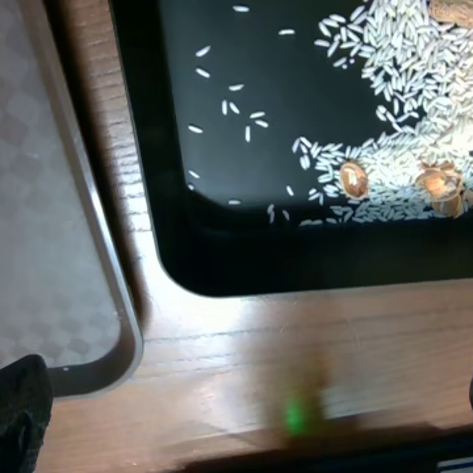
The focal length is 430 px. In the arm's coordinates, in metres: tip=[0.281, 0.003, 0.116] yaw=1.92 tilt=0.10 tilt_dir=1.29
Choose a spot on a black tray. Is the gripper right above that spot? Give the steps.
Black tray: pixel (231, 255)
Spot straight below the gripper: (232, 182)
Offset right in the picture ≈ -0.002 m
Offset up in the picture ≈ -0.033 m
Picture right, in the arm's axes = (cos(yaw), sin(yaw)) = (cos(1.92), sin(1.92)) = (-0.342, 0.940)
Picture up, in the arm's axes = (-sin(yaw), cos(yaw)) = (-0.940, -0.342)
Move = offset right × picture right + offset up × picture up = -0.002 × (-0.342, 0.940) + (-0.033) × (-0.940, -0.342) = (0.032, 0.009) m
Goal = tip + move = (0.281, 0.003) + (0.032, 0.009) = (0.313, 0.012) m
Distance to move = √(0.032² + 0.009²) = 0.033 m
Lined up (within 0.02 m)? 0.033 ≥ 0.02, so no
